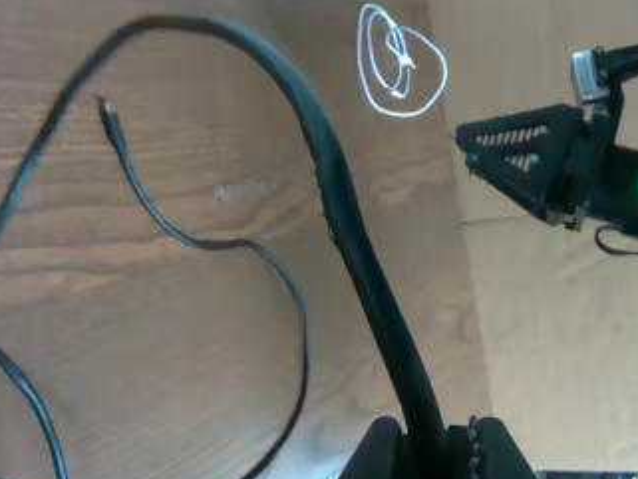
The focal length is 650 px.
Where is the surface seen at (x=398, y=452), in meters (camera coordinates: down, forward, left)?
(0.027, 0.083, -0.010)

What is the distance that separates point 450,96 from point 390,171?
239 mm

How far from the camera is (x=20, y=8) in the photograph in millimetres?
417

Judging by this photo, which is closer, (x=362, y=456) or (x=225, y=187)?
(x=362, y=456)

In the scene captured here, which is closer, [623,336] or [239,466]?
[239,466]

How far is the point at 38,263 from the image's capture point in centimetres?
41.1

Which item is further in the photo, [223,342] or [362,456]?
[223,342]

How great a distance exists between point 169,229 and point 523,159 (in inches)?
10.20

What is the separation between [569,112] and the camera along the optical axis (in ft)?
1.34

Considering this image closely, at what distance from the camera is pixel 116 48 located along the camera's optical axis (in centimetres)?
46.9

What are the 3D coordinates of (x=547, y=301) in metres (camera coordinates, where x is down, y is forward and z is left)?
(0.094, 0.941, -0.347)

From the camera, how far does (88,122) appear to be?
449mm

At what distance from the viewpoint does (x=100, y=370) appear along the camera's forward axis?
43.7cm

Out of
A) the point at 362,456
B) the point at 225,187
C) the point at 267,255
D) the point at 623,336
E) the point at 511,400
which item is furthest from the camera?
the point at 511,400

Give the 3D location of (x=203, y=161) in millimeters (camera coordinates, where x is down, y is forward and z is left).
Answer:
(-61, 534, 87)

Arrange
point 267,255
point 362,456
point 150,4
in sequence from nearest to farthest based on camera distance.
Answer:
point 362,456 → point 150,4 → point 267,255

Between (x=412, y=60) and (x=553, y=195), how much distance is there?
1.759 ft

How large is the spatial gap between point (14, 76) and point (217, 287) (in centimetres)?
20.5

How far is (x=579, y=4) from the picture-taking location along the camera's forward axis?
0.84 meters

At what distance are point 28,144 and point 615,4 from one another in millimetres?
739

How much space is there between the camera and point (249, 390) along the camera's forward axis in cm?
55.1

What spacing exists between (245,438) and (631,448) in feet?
2.16

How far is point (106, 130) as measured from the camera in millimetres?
459
